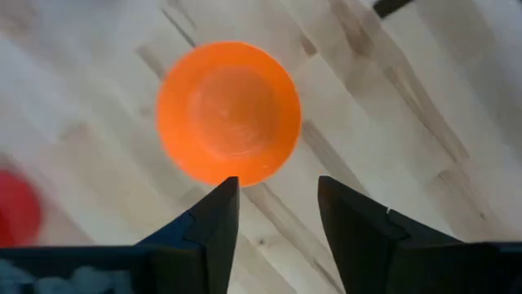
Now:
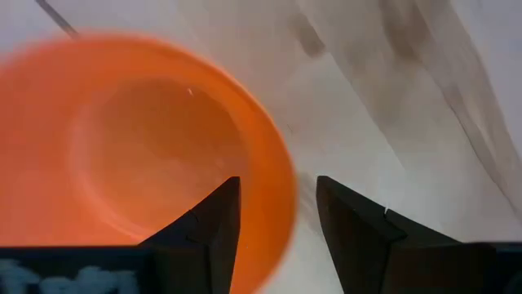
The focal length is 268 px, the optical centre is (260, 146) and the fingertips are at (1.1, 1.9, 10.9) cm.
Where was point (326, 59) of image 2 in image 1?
[317, 57]
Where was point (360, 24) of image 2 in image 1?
[334, 38]
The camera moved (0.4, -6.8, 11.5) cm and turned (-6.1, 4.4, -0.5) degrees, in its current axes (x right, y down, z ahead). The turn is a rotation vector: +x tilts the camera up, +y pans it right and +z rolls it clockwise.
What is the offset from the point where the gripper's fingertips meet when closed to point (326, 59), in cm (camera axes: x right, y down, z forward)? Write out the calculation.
In image 1: (317, 57)
Lens distortion: small
Without the rotation = (317, 57) rotated by (6.1, -4.4, 0.5) degrees = (299, 26)
Parallax in y = 26 - 59 = -33 px
Pixels from centre = 26 - 146 = -120 px
Depth = (focal length · move down - pixels from centre · move ahead) / parallax = (268 · (-6.8) - (-120) · 11.5) / (-33) = (-1822.4 - (-1380)) / (-33) = -442.4 / (-33) = 13.4 cm
Right of the camera = (x - centre x) · depth / focal length = (326 - 260) · 13.4 / 268 = 3.3 cm
Down from the camera = (y - centre y) · depth / focal length = (59 - 146) · 13.4 / 268 = -4.3 cm
From the fingertips = (right, down, depth) - fingertips = (3.3, -4.3, 13.4) - (1.1, 1.9, 10.9) = (2.2, -6.2, 2.5) cm
Would closing now pinch that exact spot? no
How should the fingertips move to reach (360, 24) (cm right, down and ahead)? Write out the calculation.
In image 1: (334, 38)
Lens distortion: small
Without the rotation = (334, 38) rotated by (6.1, -4.4, 0.5) degrees = (316, 6)
Parallax in x = 316 - 360 = -44 px
Pixels from centre = 316 - 260 = 56 px
Depth = (focal length · move right - pixels from centre · move ahead) / parallax = (268 · 0.4 - 56 · 11.5) / (-44) = (107.2 - 644) / (-44) = -536.8 / (-44) = 12.2 cm
Right of the camera = (x - centre x) · depth / focal length = (360 - 260) · 12.2 / 268 = 4.6 cm
Down from the camera = (y - centre y) · depth / focal length = (24 - 146) · 12.2 / 268 = -5.6 cm
From the fingertips = (right, down, depth) - fingertips = (4.6, -5.6, 12.2) - (1.1, 1.9, 10.9) = (3.5, -7.5, 1.3) cm
Would closing now pinch that exact spot? no
